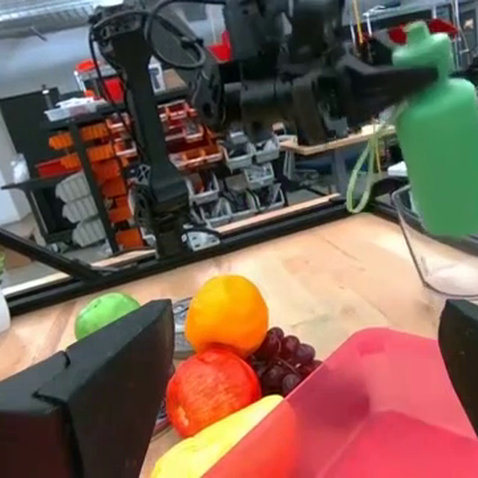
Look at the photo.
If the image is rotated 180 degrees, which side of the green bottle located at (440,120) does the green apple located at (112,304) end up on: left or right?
right
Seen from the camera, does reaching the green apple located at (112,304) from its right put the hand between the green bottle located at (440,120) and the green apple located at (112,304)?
yes
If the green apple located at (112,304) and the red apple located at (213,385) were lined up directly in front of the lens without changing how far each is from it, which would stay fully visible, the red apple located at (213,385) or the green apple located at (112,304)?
the red apple
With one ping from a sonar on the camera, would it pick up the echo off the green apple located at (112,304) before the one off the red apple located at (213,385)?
no
